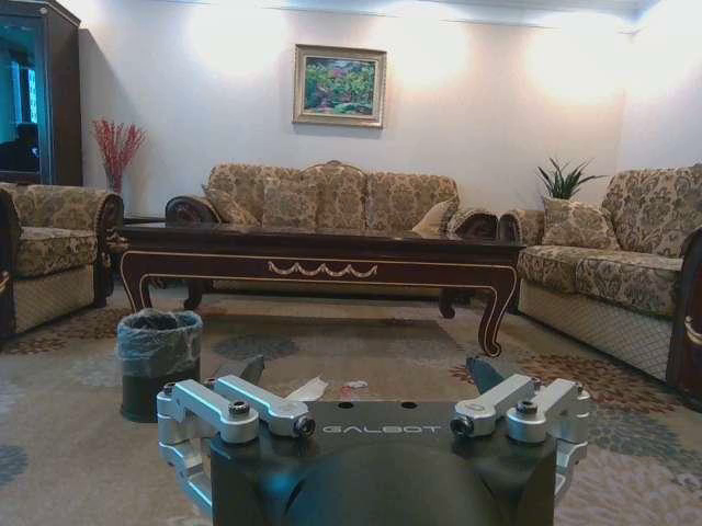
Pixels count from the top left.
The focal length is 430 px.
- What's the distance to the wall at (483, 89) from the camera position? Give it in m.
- 3.79 m
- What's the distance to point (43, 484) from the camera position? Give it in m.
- 0.91 m
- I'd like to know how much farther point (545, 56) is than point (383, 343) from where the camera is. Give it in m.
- 1.76 m
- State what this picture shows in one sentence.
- A robot gripper points into a living room with patterned sofas, a long dark wooden table and a small lined trash bin.
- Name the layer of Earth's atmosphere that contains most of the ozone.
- The stratosphere contains most of the ozone in Earth's atmosphere.
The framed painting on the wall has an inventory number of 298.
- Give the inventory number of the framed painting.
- The framed painting's inventory number is 298.
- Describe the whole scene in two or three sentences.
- A sitting room has floral-patterned seating arranged around a long, dark wooden table with curved legs and gold trim. A framed painting hangs on the pale wall, with red decorative branches to the left and a green plant to the right. In the foreground, a black and silver gripper faces a patterned carpet, where a dark bin with a plastic liner stands near some small scraps.
